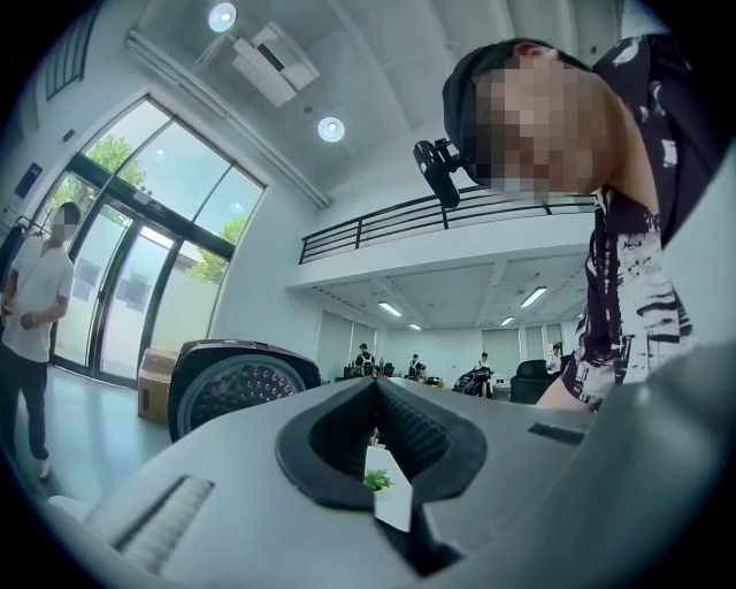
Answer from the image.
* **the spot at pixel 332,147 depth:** 3.66 m
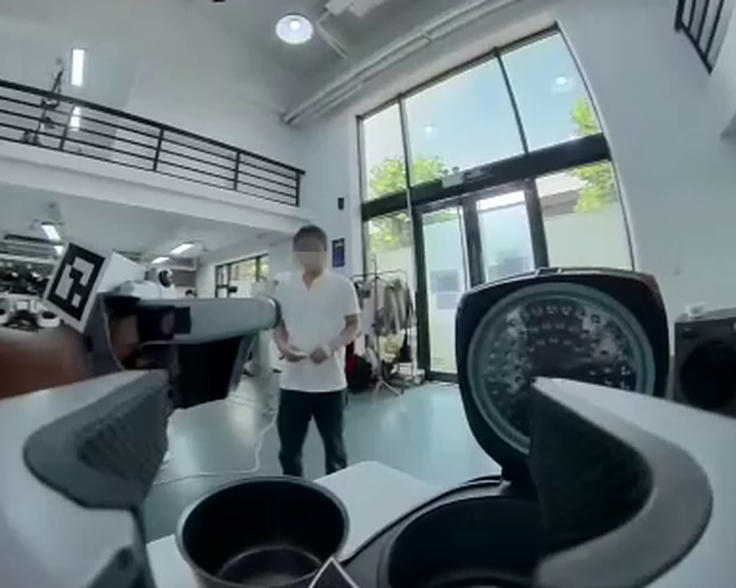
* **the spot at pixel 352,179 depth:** 4.55 m
